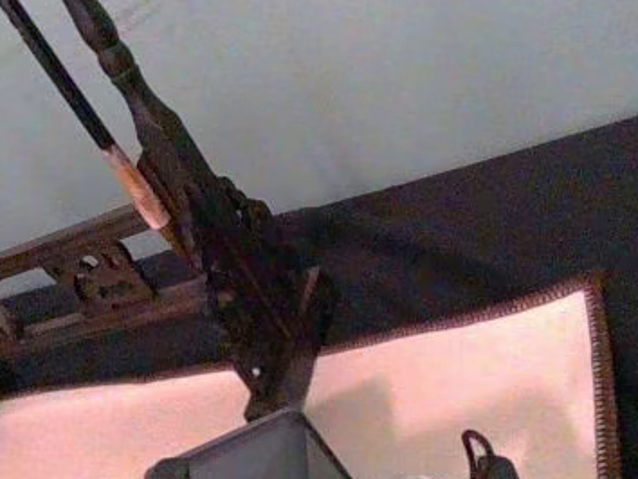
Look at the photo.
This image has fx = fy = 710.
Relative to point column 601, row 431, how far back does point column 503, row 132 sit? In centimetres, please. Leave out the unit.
17.9
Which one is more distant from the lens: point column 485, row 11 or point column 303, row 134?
point column 303, row 134
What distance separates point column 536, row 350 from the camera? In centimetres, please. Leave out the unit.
26.3
